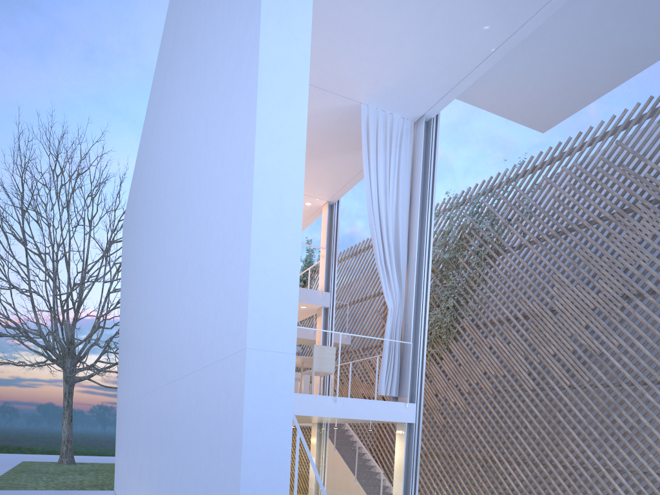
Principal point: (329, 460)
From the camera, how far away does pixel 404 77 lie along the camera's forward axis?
389 cm

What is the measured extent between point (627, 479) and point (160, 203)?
15.1 feet

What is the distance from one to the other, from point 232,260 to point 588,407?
545 centimetres

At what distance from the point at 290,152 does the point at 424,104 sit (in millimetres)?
2966

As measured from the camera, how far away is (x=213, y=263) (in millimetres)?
2420

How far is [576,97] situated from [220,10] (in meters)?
3.29

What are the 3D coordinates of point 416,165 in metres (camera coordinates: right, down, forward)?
(0.71, -2.45, 4.40)

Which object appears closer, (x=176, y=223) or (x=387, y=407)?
(x=176, y=223)

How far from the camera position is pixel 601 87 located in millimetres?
4209

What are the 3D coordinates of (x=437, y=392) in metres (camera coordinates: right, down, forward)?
(1.36, -0.87, 6.70)

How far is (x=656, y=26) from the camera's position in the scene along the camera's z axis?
357 cm

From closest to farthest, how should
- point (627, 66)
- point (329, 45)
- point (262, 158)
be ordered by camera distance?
point (262, 158) < point (329, 45) < point (627, 66)

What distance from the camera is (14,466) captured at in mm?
12549

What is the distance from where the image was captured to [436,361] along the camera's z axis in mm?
6861

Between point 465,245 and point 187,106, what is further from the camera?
point 465,245

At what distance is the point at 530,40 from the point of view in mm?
3753

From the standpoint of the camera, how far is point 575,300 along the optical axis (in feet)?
16.8

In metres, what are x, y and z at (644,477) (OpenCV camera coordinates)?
(2.68, 0.14, 4.52)

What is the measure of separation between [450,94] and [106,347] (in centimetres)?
1217

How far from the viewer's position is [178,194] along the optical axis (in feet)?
11.2

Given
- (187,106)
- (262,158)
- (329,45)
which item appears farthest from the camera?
(329,45)

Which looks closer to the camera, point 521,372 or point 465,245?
point 521,372

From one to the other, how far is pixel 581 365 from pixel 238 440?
165 inches
